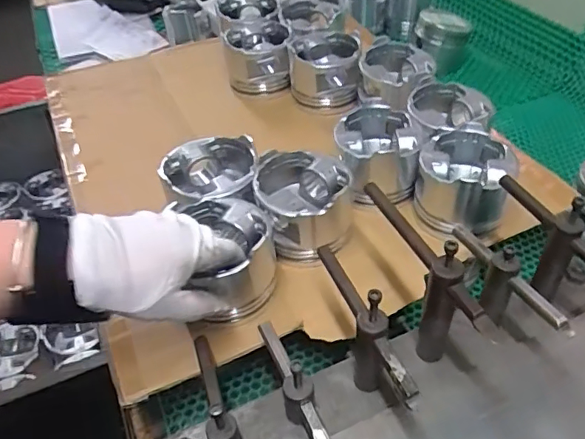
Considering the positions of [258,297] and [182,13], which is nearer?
[258,297]

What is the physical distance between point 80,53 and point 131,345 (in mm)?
791

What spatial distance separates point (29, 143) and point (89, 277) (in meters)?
0.963

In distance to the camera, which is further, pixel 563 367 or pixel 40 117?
pixel 40 117

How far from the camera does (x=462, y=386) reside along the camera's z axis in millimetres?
408

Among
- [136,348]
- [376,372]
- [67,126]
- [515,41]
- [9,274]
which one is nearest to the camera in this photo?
[9,274]

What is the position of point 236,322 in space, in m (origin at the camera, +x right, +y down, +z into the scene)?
(-0.052, 0.098, 0.496)

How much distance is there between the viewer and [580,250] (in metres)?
0.404

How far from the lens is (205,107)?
82.2cm

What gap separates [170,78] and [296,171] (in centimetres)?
36.1

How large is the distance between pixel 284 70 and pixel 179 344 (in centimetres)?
45.2

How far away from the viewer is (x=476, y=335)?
452 millimetres

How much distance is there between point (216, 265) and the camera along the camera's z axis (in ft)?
1.416

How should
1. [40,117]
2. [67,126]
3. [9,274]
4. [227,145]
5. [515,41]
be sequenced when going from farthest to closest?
[40,117] > [515,41] > [67,126] > [227,145] > [9,274]

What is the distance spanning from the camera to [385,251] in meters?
0.592

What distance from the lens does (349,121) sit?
0.618 m

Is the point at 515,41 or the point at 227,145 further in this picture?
the point at 515,41

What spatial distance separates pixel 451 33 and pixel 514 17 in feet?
0.411

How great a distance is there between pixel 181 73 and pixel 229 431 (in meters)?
0.613

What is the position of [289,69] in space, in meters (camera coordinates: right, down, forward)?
(-0.003, -0.220, 0.761)

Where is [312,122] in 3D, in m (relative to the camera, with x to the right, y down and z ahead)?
(0.030, -0.148, 0.793)

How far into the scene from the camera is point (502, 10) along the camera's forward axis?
100.1 centimetres

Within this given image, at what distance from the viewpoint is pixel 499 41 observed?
3.308ft
